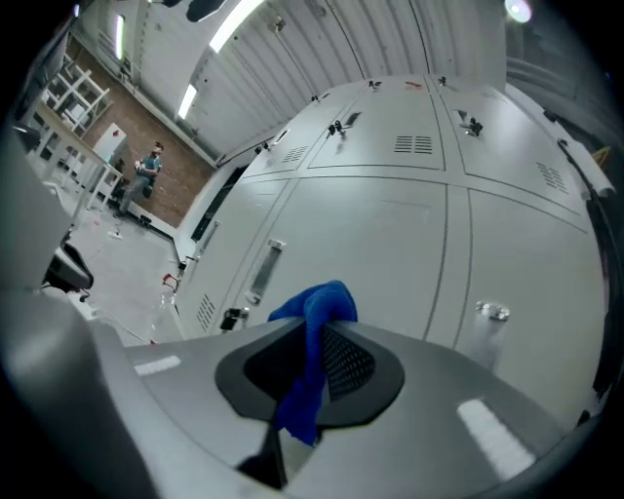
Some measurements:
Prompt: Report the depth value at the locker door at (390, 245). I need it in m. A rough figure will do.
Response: approx. 0.16 meters

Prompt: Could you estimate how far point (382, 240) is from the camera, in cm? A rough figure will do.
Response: approx. 16 centimeters

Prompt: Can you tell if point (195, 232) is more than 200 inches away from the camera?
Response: no

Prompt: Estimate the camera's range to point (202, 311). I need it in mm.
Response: approx. 267 millimeters

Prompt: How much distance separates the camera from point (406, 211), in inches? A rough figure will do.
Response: approx. 6 inches

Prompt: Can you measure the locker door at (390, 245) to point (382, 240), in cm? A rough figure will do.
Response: approx. 1 centimeter

